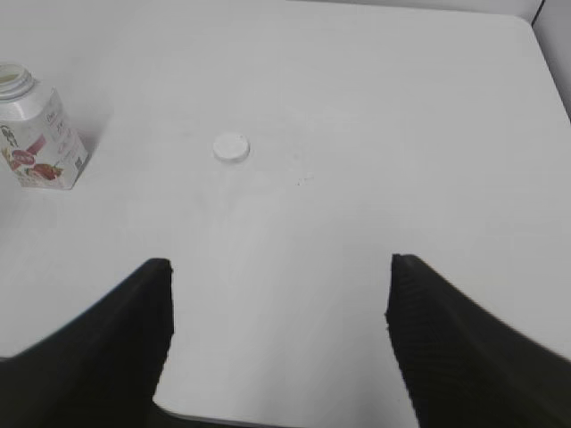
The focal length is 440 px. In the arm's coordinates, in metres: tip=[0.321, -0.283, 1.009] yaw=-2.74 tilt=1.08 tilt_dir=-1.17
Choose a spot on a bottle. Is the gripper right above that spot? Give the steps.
Bottle: pixel (45, 152)
Spot straight below the gripper: below the image
Gap right in the image ≈ -0.217 m
Gap up in the image ≈ 0.234 m
Image right, in the arm's axes = (cos(yaw), sin(yaw)) = (cos(-2.74), sin(-2.74)) = (-0.920, -0.391)
Image up, in the arm's axes = (-sin(yaw), cos(yaw)) = (0.391, -0.920)
Move = gap right * image right + gap up * image up = -0.217 * (-0.920, -0.391) + 0.234 * (0.391, -0.920) = (0.291, -0.130) m
Goal = tip + move = (0.321, -0.283) + (0.291, -0.130) = (0.612, -0.413) m
Length of the move = sqrt(0.291^2 + (-0.130)^2) = 0.319 m
Lined up (within 0.02 m)? 0.319 >= 0.02, so no
